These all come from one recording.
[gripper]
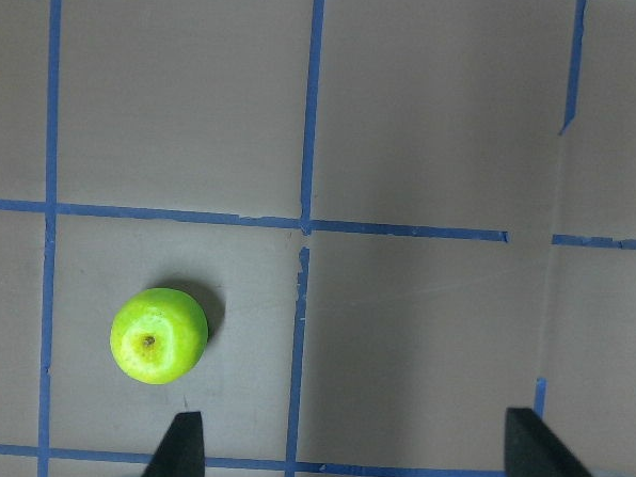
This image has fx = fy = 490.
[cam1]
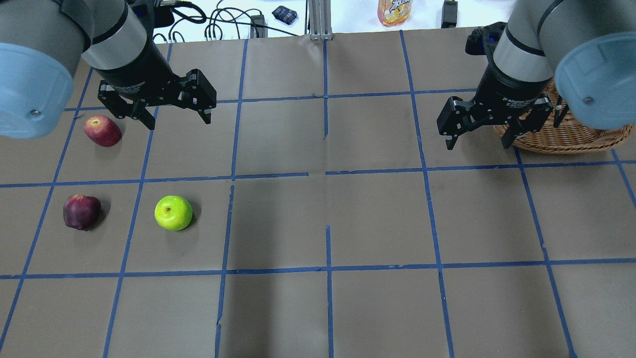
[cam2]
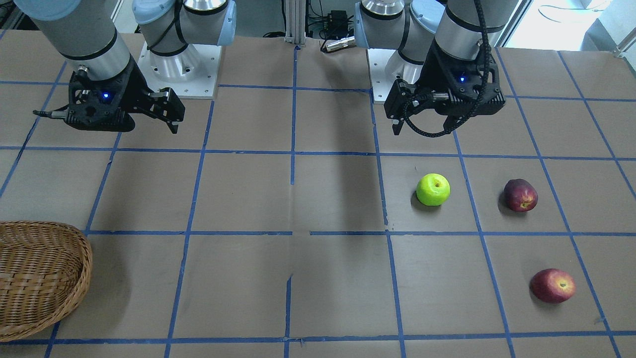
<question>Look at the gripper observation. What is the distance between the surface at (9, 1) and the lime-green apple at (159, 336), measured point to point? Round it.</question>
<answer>about 33 centimetres</answer>
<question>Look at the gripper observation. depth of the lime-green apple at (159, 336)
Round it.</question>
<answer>about 41 centimetres</answer>
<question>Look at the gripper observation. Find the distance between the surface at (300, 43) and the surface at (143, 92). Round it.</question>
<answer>about 15 centimetres</answer>
